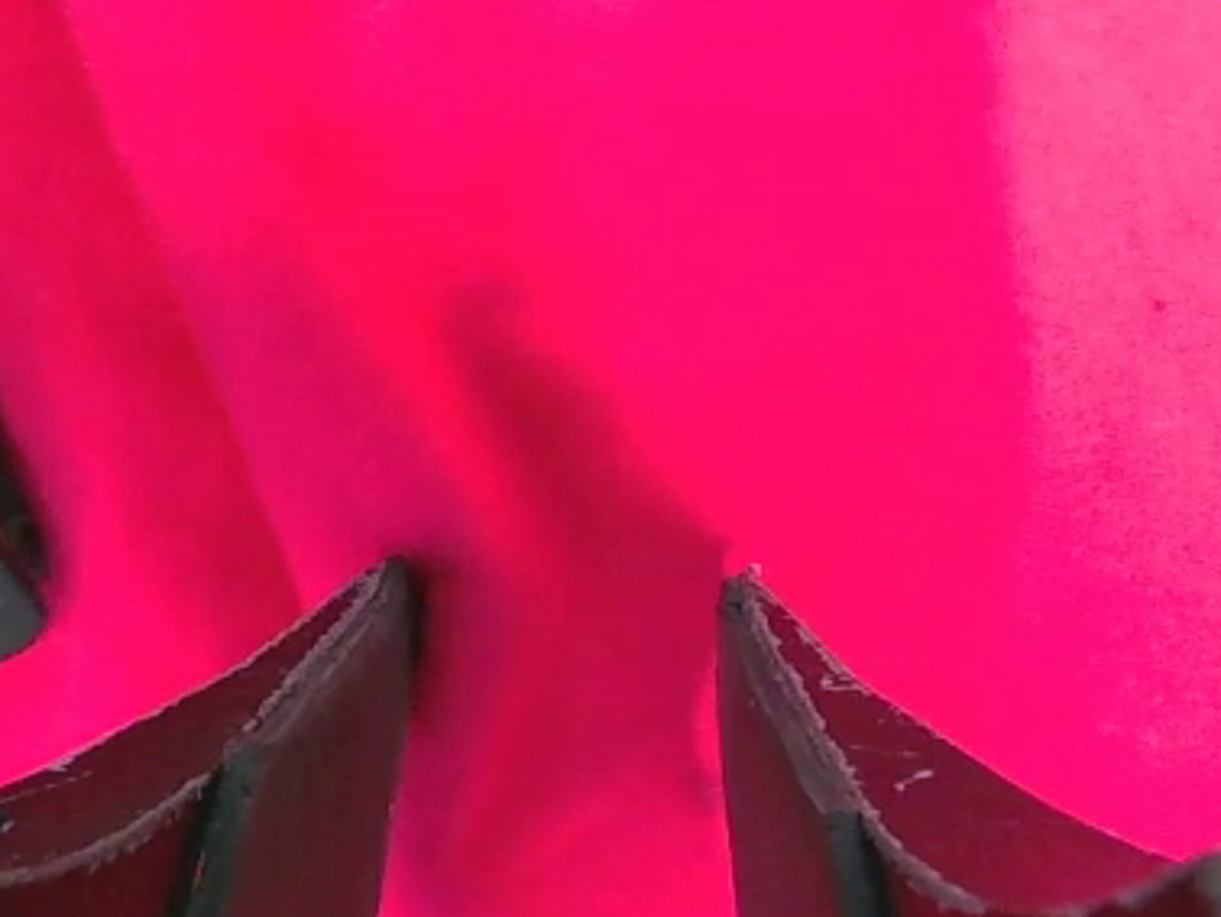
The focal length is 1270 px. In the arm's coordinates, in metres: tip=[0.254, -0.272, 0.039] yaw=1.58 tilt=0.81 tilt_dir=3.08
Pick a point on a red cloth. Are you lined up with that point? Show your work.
Red cloth: at (918, 140)
Spot straight below the gripper: (562, 593)
Error right in the image: about 0.045 m
Error up in the image: about 0.057 m
Image right, in the arm's axes = (cos(yaw), sin(yaw)) = (cos(1.58), sin(1.58)) = (-0.009, 1.000)
Image up, in the arm's axes = (-sin(yaw), cos(yaw)) = (-1.000, -0.009)
Move = error right * image right + error up * image up = 0.045 * (-0.009, 1.000) + 0.057 * (-1.000, -0.009) = (-0.057, 0.044) m
New position = tip + move = (0.254, -0.272) + (-0.057, 0.044) = (0.197, -0.228) m
Length of the move = sqrt((-0.057)^2 + 0.044^2) = 0.072 m
Lined up (within 0.02 m)? 0.072 >= 0.02, so no
